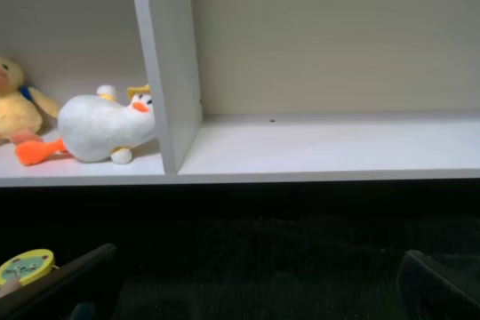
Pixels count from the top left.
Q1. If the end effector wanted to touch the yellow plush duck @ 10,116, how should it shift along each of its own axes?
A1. Left by 0.332 m / down by 0.052 m / forward by 0.280 m

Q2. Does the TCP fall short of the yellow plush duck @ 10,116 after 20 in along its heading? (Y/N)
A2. N

